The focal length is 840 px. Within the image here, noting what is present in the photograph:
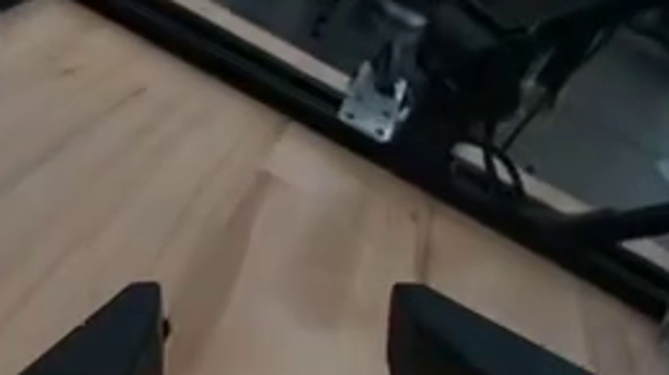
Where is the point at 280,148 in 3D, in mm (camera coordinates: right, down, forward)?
(-46, -31, 678)

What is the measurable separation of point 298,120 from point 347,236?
165 millimetres

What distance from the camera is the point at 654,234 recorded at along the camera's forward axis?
777mm

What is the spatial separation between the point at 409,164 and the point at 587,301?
0.184m

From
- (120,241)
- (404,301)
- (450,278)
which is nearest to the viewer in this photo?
(404,301)

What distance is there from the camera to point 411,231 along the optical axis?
0.672 metres

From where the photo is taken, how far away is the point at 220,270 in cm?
49.8

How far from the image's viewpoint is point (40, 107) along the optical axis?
1.783ft

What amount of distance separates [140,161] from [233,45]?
247 mm

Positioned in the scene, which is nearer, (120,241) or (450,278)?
(120,241)

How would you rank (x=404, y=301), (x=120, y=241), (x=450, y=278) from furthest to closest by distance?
(x=450, y=278) → (x=120, y=241) → (x=404, y=301)

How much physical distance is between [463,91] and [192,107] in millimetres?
227

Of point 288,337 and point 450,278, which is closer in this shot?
point 288,337

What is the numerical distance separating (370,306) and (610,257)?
0.321 metres

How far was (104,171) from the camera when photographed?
52.2 cm

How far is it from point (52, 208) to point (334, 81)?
0.402 metres

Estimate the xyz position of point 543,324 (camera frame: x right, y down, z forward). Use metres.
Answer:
(0.152, 0.102, 0.652)

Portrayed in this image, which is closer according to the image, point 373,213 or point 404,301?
point 404,301

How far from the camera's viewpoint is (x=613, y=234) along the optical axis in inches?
30.59

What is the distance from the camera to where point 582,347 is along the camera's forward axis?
2.135ft

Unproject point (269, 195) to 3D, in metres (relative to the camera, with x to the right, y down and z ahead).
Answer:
(-0.048, 0.006, 0.603)

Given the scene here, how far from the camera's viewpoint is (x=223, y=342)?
446mm

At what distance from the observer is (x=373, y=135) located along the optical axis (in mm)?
739
